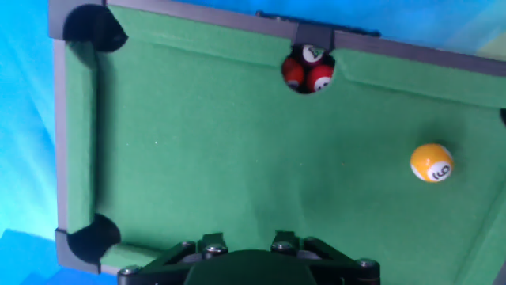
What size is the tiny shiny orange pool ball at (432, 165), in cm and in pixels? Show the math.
Actual span ≈ 2.5 cm
Edge pixels: (420, 145), (442, 180)
Apparent span = √((442 − 420)² + (180 − 145)²) = 41 px
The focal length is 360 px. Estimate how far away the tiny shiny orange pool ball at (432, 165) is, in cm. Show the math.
Depth = focal length × actual span / apparent span = 360 × 2.5 / 41 = 22.0 cm
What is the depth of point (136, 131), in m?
0.274
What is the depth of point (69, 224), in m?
0.293
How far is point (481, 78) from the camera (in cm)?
21.4
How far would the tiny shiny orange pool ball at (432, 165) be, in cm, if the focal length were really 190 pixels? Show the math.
Depth = focal length × actual span / apparent span = 190 × 2.5 / 41 = 11.6 cm
